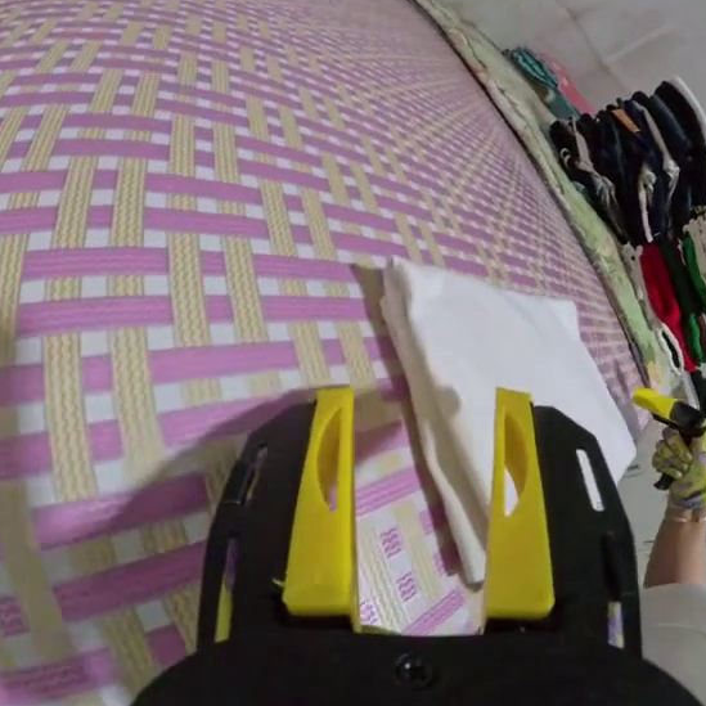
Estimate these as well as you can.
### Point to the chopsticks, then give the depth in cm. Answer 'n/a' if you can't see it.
n/a

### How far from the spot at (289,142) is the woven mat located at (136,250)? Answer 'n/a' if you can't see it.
14.7 cm

